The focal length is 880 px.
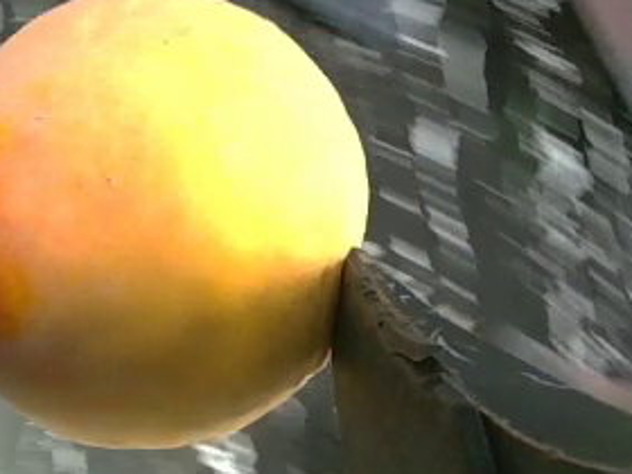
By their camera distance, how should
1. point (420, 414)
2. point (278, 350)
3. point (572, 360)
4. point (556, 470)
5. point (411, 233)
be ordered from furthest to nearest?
1. point (572, 360)
2. point (411, 233)
3. point (278, 350)
4. point (420, 414)
5. point (556, 470)

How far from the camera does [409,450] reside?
10.8 cm

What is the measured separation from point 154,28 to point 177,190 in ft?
0.091

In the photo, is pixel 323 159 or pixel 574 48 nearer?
pixel 323 159

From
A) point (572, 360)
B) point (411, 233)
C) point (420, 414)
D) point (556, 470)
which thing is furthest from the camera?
point (572, 360)

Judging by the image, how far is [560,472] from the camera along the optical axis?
71 mm

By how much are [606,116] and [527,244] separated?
148mm

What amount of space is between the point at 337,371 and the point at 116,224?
49mm

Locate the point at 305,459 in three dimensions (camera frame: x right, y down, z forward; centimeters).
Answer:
(-0.8, 12.9, 53.5)

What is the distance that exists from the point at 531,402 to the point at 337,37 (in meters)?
0.520

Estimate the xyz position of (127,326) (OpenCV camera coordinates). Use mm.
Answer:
(-25, 12, 117)

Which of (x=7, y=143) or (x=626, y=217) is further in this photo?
(x=626, y=217)

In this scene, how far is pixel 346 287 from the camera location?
0.140m

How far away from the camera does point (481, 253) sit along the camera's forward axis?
0.639 m

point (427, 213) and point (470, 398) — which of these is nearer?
point (470, 398)

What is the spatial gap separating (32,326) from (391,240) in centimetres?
48.5

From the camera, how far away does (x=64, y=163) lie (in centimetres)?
11.4

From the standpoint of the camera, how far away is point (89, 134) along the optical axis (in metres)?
0.115

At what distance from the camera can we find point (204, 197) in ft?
0.386

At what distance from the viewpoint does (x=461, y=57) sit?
2.148ft

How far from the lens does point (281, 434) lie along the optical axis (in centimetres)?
52.6

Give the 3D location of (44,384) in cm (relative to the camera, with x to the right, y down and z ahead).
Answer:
(-3.8, 2.1, 12.1)

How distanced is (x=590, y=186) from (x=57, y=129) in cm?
64.8
